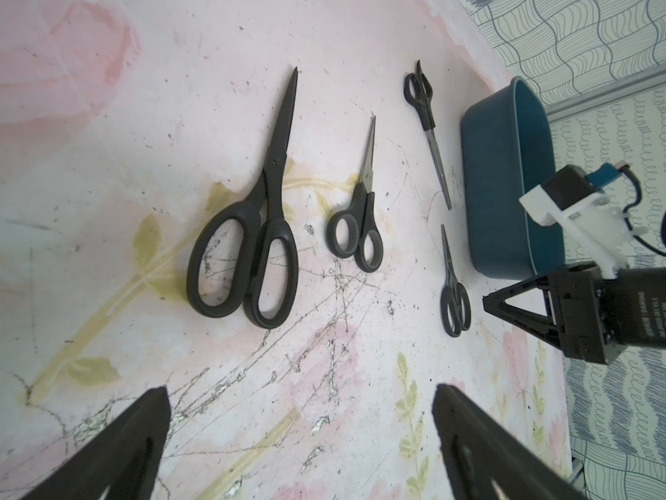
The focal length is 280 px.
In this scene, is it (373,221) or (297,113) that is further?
(373,221)

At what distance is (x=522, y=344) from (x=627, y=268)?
0.922ft

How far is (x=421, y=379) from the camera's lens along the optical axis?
0.290 metres

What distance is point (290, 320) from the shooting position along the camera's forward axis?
0.628 ft

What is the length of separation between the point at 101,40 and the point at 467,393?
1.418 ft

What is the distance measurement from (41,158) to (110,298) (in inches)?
2.53

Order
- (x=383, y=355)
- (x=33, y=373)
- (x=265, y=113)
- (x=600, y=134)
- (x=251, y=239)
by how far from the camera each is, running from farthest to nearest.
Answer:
(x=600, y=134) > (x=383, y=355) > (x=265, y=113) > (x=251, y=239) > (x=33, y=373)

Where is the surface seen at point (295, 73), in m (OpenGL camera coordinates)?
(-0.028, 0.123, -0.205)

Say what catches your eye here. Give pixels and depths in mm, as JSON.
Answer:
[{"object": "black scissors", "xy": [275, 161], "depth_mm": 183}, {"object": "mat", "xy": [77, 128], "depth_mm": 117}]

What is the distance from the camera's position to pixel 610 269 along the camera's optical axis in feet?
0.805

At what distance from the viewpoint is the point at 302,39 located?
220 mm

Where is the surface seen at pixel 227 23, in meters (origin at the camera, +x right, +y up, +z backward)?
(-0.069, 0.139, -0.175)

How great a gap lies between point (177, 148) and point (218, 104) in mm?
40

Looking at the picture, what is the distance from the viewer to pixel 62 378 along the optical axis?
10.9cm

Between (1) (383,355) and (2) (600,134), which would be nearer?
(1) (383,355)

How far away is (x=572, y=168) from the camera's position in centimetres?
26.5

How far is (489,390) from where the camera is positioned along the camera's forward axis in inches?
15.44

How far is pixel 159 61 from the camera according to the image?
0.475 ft
